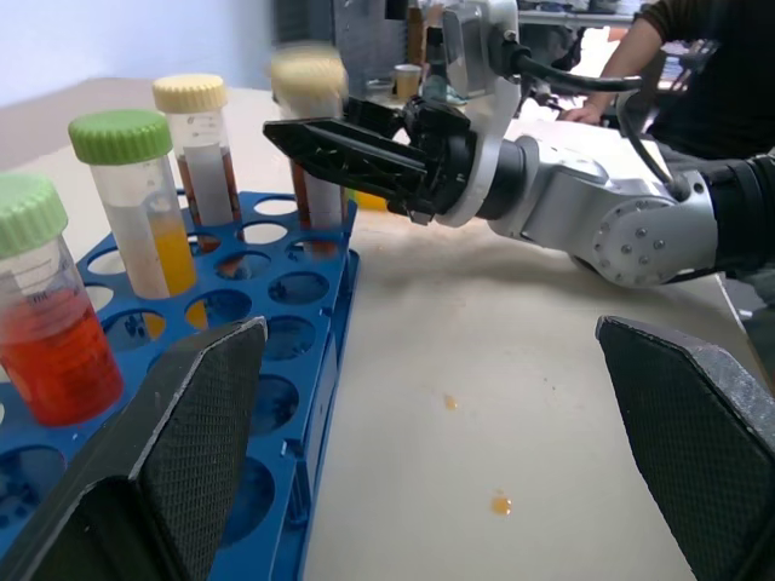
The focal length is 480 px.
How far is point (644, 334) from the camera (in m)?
0.09
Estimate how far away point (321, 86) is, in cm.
22.5
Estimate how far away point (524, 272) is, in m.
0.32
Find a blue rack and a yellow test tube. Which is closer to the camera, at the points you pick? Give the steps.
Blue rack: at (297, 289), depth ≈ 23.1 cm
Yellow test tube: at (125, 145), depth ≈ 17.2 cm
Depths: 17.2 < 23.1
Closer: yellow test tube
